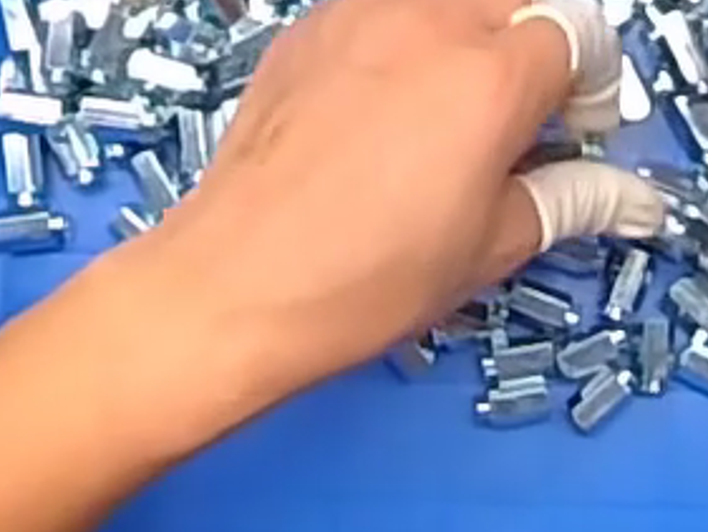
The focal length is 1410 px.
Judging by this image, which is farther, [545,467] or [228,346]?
[545,467]

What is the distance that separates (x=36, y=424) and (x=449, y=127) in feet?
0.36

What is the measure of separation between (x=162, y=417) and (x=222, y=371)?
0.02 m

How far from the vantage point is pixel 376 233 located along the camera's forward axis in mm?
314

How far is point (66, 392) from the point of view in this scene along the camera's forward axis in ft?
1.03

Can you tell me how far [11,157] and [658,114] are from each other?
7.52 inches

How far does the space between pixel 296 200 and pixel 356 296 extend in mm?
25

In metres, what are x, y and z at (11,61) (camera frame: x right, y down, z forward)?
(-0.100, -0.060, 0.429)

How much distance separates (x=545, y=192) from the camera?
353 mm

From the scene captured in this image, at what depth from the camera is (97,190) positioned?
0.43 metres

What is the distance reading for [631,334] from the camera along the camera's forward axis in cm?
40.6

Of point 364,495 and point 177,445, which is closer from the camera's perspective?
point 177,445

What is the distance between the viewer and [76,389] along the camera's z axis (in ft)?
1.03

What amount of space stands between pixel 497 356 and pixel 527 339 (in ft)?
0.03

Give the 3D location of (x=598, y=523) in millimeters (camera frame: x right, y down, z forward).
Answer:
(74, 78, 421)

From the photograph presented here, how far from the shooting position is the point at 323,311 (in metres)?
0.32

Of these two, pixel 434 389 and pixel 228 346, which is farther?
pixel 434 389

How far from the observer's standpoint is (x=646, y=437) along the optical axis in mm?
415

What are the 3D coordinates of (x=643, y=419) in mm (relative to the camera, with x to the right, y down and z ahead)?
(87, 46, 414)

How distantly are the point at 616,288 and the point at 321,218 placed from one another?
12.5cm

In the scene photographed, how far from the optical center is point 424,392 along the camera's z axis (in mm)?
415
